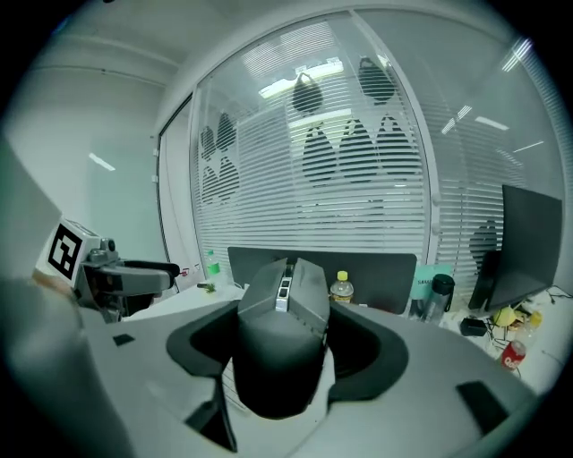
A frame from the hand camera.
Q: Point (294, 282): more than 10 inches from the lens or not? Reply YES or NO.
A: NO
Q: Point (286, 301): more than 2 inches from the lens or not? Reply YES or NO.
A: YES
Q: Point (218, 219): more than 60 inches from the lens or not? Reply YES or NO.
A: NO
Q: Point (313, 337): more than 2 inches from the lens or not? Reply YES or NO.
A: YES
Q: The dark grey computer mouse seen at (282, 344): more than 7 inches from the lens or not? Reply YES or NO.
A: NO
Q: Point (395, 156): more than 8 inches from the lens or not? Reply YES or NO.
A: YES
